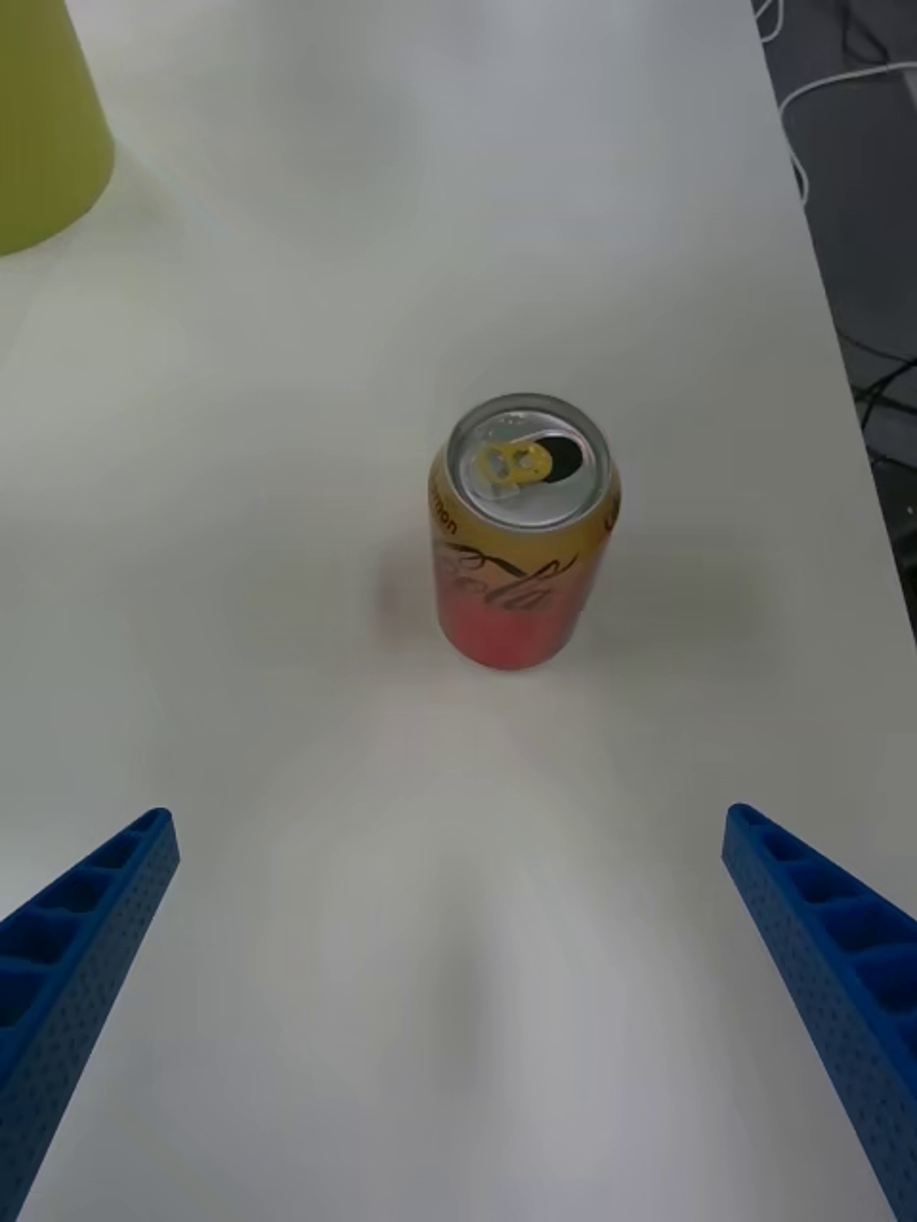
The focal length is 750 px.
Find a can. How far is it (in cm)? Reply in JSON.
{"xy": [520, 516], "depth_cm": 24.1}
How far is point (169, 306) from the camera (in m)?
0.435
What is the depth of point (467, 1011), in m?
0.292
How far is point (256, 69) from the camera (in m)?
0.521
